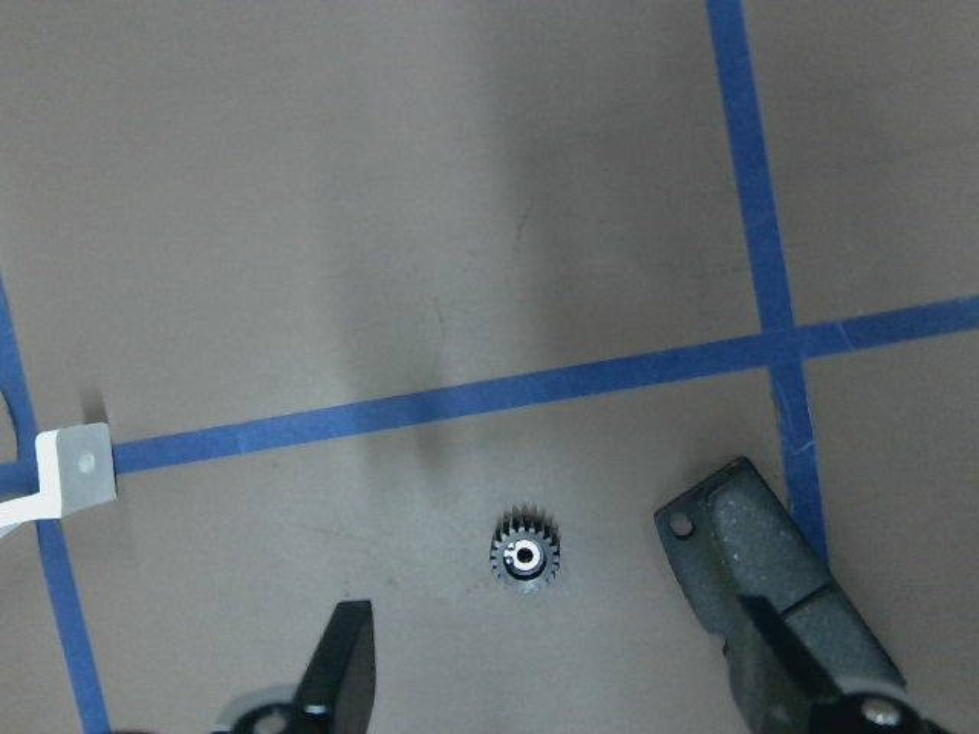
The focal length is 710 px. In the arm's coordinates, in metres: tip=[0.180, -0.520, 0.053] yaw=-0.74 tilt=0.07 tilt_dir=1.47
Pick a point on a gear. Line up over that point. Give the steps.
Gear: pixel (525, 551)
Spot straight below the gripper: (544, 546)
Offset right in the picture ≈ -0.006 m
Offset up in the picture ≈ -0.003 m
Picture right, in the arm's axes = (cos(yaw), sin(yaw)) = (cos(-0.74), sin(-0.74)) = (0.738, -0.674)
Picture up, in the arm's axes = (-sin(yaw), cos(yaw)) = (0.674, 0.738)
Move = offset right * picture right + offset up * picture up = -0.006 * (0.738, -0.674) + (-0.003) * (0.674, 0.738) = (-0.006, 0.002) m
Target = tip + move = (0.180, -0.520) + (-0.006, 0.002) = (0.174, -0.518) m
Distance to move = sqrt((-0.006)^2 + 0.002^2) = 0.006 m
Lined up before the move (within 0.02 m)? 0.006 < 0.02, so yes
